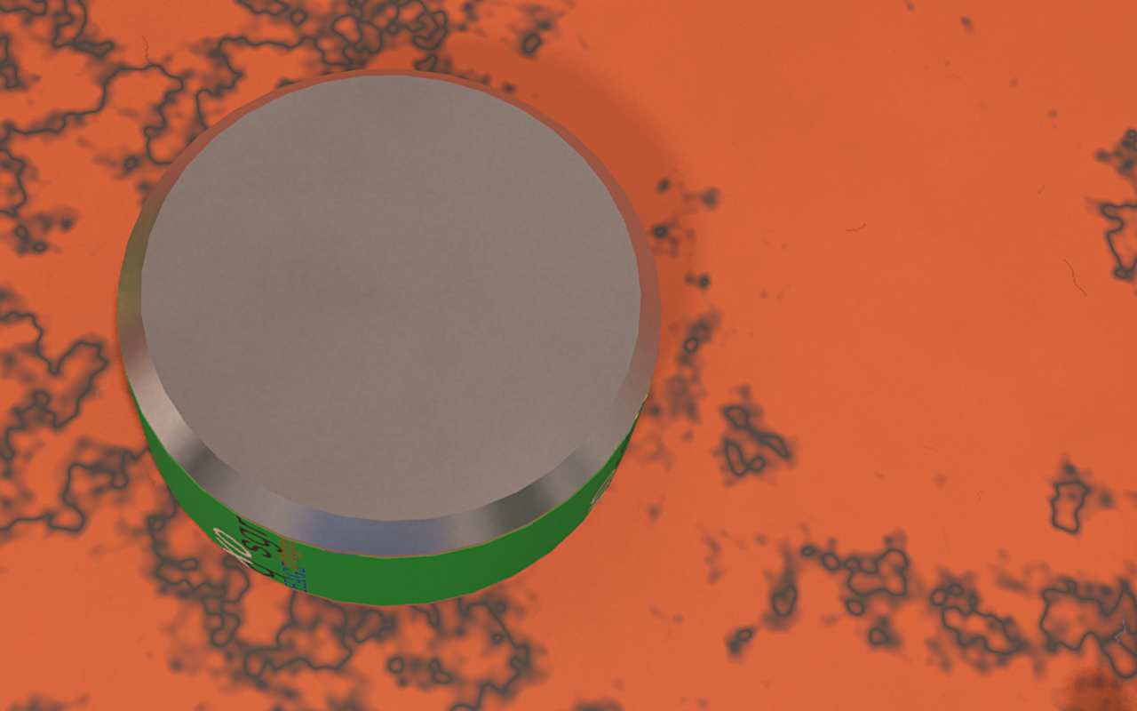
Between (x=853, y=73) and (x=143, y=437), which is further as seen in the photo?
(x=853, y=73)

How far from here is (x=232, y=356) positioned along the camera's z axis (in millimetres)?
253

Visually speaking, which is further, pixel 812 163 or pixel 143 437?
pixel 812 163

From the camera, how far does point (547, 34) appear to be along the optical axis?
326 millimetres

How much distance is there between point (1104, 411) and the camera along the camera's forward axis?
306mm

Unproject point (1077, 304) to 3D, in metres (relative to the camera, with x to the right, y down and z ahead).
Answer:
(0.095, -0.010, 0.314)

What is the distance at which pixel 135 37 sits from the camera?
0.32 metres

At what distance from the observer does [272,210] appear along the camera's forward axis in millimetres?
264

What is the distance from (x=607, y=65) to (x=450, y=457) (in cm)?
10.6

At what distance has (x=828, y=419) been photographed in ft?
0.98

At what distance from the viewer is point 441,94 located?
27.7cm

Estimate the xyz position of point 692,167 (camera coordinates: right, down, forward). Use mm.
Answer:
(23, -35, 317)

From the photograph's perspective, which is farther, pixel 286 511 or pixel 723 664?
pixel 723 664

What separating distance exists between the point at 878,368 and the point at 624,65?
0.251 feet

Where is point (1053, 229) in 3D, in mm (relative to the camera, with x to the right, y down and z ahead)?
(92, -24, 321)

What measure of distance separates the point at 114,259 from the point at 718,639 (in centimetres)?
12.4

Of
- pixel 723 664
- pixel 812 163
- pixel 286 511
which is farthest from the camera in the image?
pixel 812 163

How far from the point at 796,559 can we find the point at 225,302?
0.10 m

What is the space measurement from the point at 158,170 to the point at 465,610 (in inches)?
3.87

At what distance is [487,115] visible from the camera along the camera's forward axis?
27.6cm

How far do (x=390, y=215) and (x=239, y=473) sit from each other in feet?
0.16

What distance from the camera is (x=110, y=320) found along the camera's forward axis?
0.956 ft

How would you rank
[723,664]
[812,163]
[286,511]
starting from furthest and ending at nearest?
[812,163] > [723,664] > [286,511]
